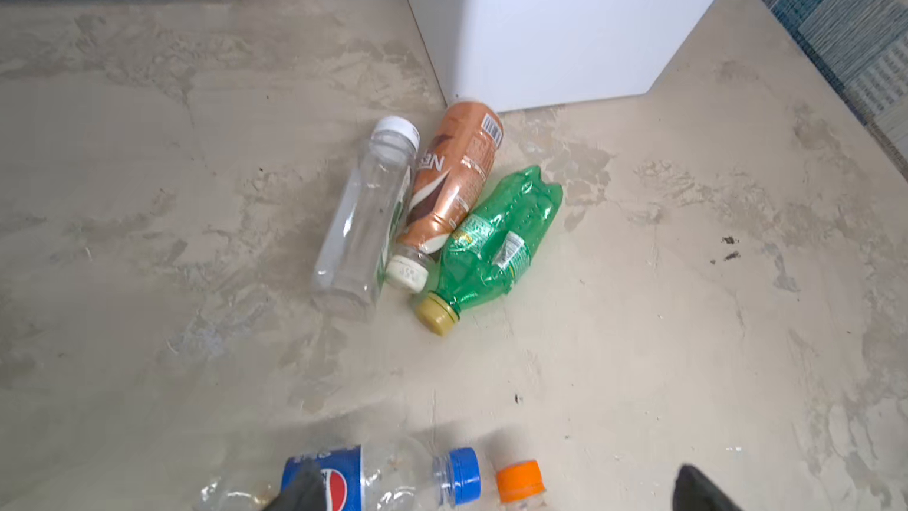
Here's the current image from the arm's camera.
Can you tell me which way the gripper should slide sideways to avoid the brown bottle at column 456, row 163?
right
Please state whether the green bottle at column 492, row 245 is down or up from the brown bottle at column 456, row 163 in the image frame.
down
